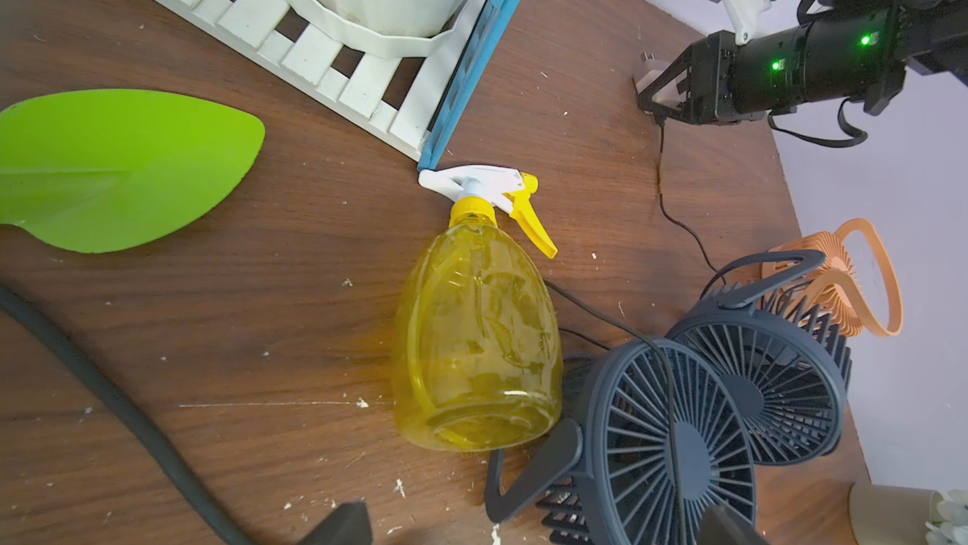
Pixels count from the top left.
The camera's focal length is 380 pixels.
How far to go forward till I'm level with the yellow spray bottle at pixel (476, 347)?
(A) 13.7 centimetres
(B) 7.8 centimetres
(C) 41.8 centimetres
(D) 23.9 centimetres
B

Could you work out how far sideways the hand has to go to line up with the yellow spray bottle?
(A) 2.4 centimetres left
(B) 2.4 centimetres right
A

